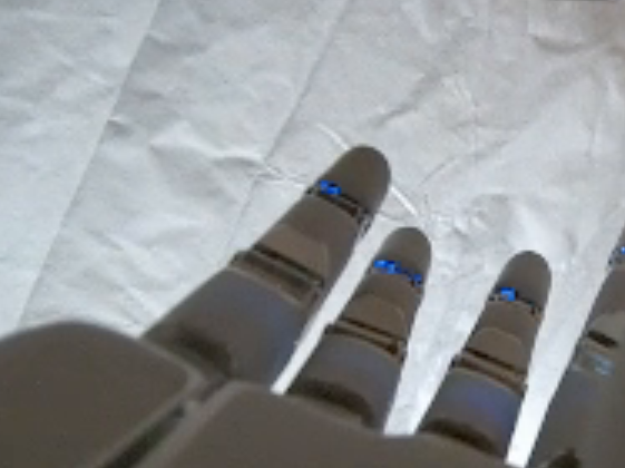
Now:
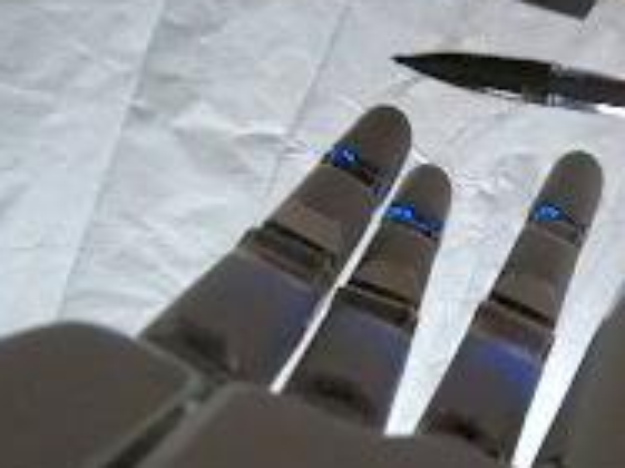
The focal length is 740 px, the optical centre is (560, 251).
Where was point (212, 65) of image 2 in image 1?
[194, 85]
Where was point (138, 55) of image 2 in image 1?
[121, 70]
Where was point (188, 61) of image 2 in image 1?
[171, 80]
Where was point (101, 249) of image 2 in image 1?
[66, 266]
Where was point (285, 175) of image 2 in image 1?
[261, 201]
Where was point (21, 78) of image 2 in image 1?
[1, 84]
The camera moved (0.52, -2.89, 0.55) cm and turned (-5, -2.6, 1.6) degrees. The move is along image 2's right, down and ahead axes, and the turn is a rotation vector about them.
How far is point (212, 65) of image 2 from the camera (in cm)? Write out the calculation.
In image 1: (194, 85)
Lens distortion: small, but non-square pixels can throw off triangulation
Depth by eye ≈ 54.7 cm
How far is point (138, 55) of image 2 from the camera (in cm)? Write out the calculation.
In image 1: (121, 70)
Lens distortion: small, but non-square pixels can throw off triangulation
Depth by eye ≈ 51.5 cm
